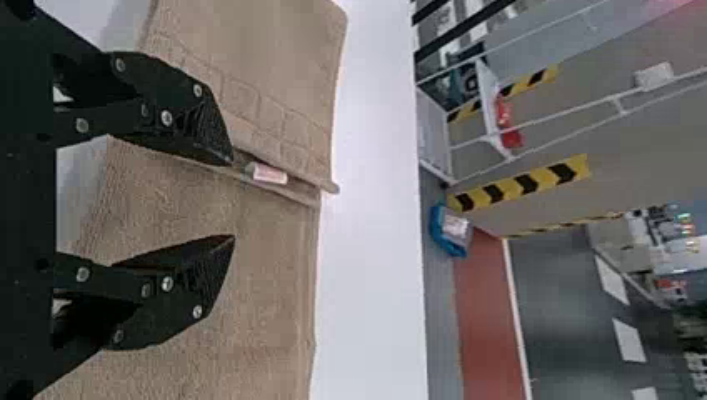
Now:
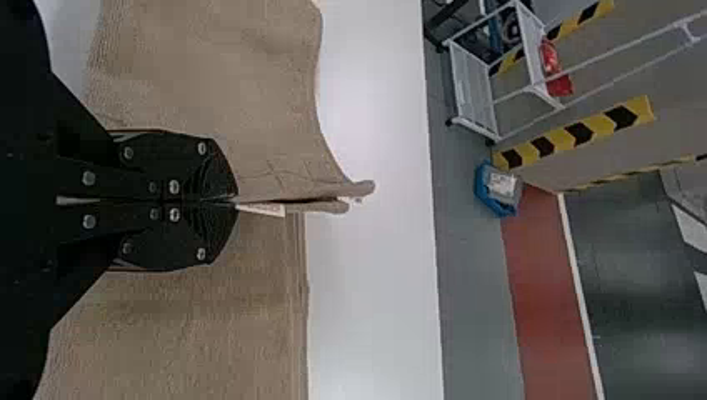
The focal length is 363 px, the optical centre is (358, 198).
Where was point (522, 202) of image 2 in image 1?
[472, 244]
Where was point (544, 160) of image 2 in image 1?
[493, 206]
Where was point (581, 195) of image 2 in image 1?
[522, 242]
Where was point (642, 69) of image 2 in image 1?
[582, 132]
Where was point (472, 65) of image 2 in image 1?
[433, 111]
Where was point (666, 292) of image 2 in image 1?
[590, 337]
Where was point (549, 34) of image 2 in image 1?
[503, 91]
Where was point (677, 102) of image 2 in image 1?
[609, 164]
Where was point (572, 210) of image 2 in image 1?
[515, 255]
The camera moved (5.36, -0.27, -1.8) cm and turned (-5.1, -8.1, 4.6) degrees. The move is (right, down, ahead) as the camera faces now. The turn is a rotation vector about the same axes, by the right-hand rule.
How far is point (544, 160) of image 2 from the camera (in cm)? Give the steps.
Match in image 1: (493, 206)
Lens distortion: small
Corrected for the turn = (493, 206) rotated by (5.1, 8.1, -4.6) degrees = (555, 159)
Shift in x = 555 − 544 = 11 px
Pixels from centre = 555 − 358 = 197 px
Depth = (focal length × move right − pixels from centre × move ahead) ÷ shift = (363 × 5.36 − 197 × (-1.8)) ÷ 11 = (1945.68 − (-354.6)) ÷ 11 = 2300.28 ÷ 11 = 209.1 cm
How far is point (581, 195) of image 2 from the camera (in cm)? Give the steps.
Match in image 1: (522, 242)
Lens distortion: small
Corrected for the turn = (522, 242) rotated by (5.1, 8.1, -4.6) degrees = (589, 195)
Shift in x = 589 − 581 = 8 px, too small to triangulate
Depth ≈ 305.4 cm
